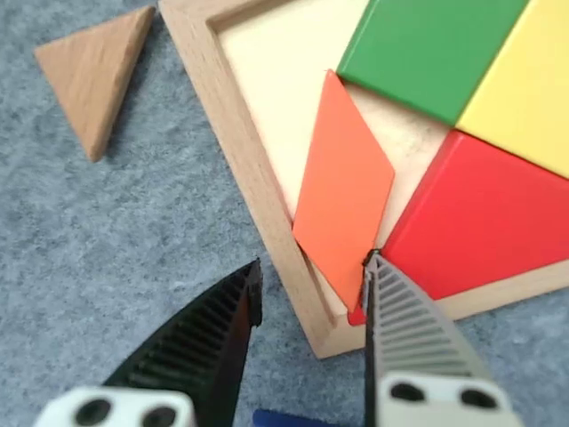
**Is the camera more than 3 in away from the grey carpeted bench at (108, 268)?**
yep

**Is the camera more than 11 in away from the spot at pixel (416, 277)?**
nope

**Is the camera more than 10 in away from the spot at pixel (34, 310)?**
nope

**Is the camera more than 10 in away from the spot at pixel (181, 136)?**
nope

